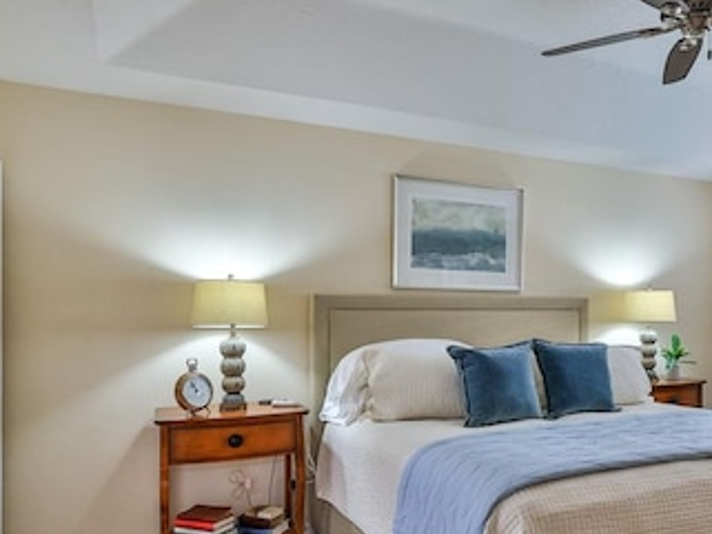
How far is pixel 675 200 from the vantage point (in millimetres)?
4943

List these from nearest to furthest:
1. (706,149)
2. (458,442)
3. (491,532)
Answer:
(491,532), (458,442), (706,149)

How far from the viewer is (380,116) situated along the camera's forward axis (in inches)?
148

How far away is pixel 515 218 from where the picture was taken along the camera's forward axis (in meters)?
4.39

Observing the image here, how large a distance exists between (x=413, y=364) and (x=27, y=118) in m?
2.23

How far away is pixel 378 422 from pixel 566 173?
2463 millimetres

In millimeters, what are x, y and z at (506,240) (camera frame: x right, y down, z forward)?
(1046, -183, 4351)

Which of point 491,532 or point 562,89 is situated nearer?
point 491,532

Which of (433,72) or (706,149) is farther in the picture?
(706,149)

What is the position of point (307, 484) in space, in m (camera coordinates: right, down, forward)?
(-0.25, 1.22, 3.65)

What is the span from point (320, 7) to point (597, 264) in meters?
2.72

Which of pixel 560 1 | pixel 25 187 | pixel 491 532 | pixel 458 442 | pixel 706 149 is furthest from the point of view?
pixel 706 149

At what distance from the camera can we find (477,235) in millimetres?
4267

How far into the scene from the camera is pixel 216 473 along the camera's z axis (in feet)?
11.9

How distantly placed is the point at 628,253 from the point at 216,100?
311cm

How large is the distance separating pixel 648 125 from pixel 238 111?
2.56 metres

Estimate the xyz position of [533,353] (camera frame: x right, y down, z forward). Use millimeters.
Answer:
(1008, 487, 3521)

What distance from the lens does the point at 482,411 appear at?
10.1 feet

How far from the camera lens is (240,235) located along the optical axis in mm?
3806

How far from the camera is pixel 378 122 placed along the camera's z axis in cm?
389

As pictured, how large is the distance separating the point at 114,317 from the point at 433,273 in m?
1.82

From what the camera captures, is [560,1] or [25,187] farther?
[25,187]

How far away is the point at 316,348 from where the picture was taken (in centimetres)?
383
